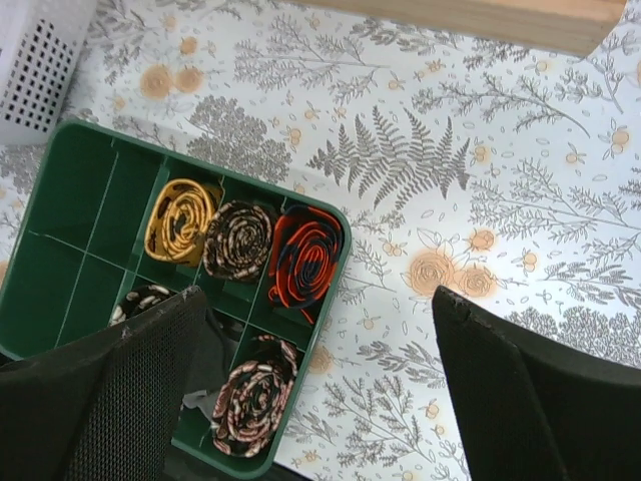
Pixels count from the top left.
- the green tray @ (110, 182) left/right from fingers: Left by 20.2 cm
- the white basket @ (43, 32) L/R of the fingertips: Left
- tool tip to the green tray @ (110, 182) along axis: 20.6 cm
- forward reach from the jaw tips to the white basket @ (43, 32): 33.2 cm
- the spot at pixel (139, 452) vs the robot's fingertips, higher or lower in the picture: Lower
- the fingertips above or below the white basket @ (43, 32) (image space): Below
